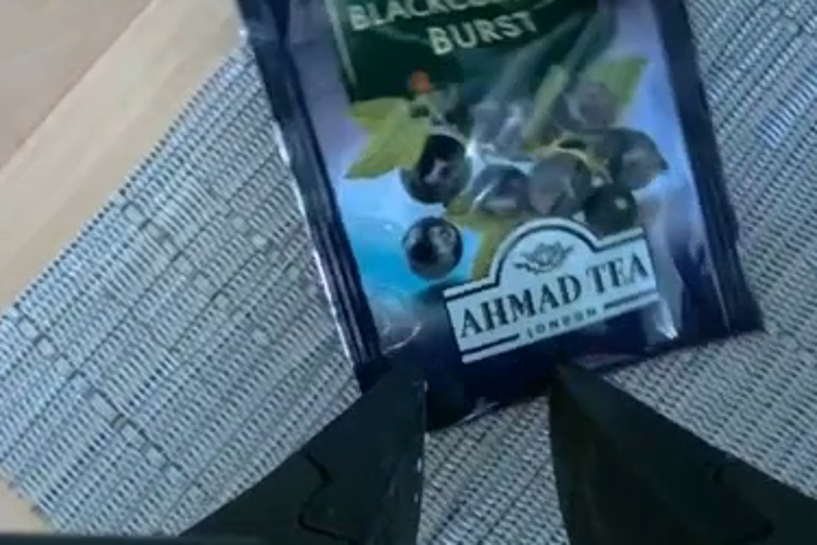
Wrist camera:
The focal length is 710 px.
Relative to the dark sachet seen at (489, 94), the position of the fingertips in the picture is lower.
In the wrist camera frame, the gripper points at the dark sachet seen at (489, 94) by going up.
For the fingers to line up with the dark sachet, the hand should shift 0.4 cm to the right.
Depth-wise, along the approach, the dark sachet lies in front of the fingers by 1.7 cm.
